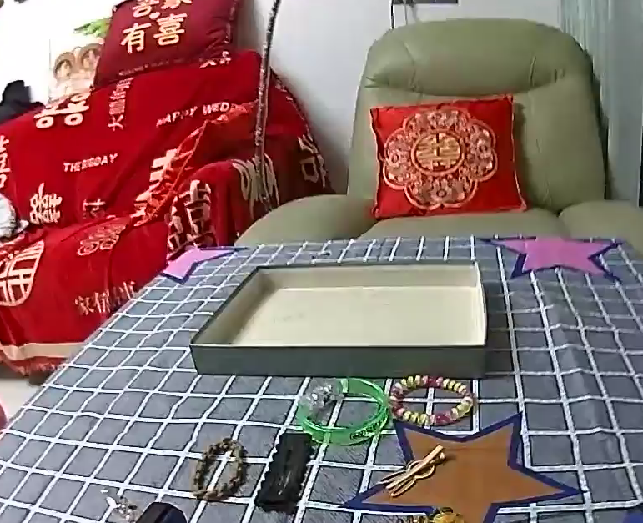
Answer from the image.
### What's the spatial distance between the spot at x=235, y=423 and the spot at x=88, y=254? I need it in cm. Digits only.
123.3

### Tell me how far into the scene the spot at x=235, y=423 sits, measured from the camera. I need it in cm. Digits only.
42.3

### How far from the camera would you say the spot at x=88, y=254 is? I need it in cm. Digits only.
146.3

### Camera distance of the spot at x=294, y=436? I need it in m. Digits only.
0.393

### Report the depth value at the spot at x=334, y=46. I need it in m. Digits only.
1.993

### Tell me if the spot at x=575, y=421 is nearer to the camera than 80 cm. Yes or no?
yes

